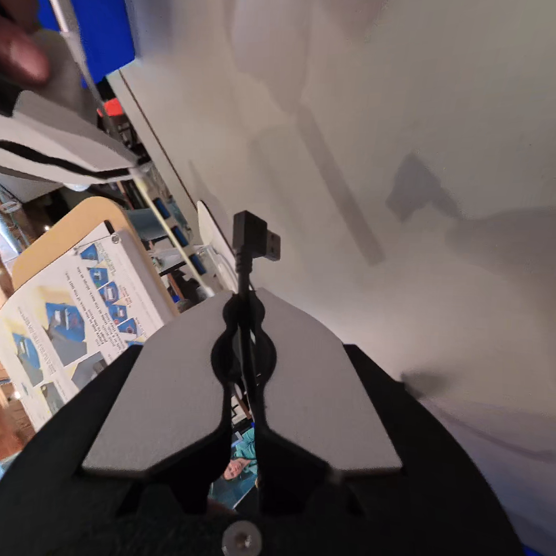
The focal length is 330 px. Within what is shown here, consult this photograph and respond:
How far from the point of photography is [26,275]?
1.530 ft

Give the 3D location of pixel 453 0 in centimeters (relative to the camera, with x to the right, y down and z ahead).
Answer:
(4.6, -7.3, 10.3)

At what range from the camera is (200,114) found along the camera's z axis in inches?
12.52

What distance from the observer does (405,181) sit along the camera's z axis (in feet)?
0.466

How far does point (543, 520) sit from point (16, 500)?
218 mm

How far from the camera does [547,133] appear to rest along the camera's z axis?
0.096 metres

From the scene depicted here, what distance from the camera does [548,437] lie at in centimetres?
13.4

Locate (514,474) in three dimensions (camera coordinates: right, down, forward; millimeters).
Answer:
(115, 98, 160)

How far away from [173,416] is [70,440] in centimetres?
2.1

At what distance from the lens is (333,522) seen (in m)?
0.048

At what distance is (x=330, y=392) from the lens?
78 mm

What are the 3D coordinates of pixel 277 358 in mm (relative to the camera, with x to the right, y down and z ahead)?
(-1, 23, 88)

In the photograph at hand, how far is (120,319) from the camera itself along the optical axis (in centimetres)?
42.8

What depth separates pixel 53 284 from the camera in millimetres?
453

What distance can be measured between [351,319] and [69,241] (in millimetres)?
417

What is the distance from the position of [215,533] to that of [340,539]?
19 mm
